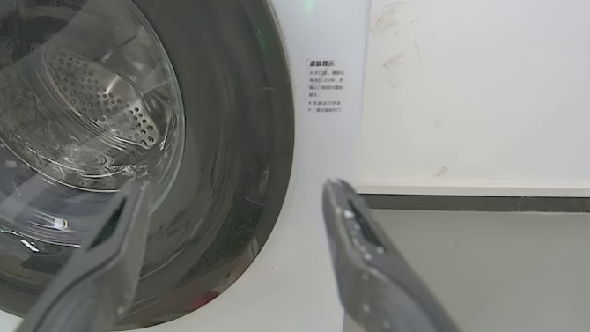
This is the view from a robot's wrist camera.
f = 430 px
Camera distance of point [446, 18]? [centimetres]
The camera is 90.7 centimetres from point [446, 18].
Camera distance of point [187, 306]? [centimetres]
The camera is 43.7 centimetres from point [187, 306].
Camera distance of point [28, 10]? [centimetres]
The camera is 39.0 centimetres from point [28, 10].
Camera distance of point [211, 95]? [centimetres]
The camera is 35.2 centimetres from point [211, 95].
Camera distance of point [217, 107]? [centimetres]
The camera is 35.4 centimetres from point [217, 107].
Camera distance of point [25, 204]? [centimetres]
The camera is 46.6 centimetres from point [25, 204].
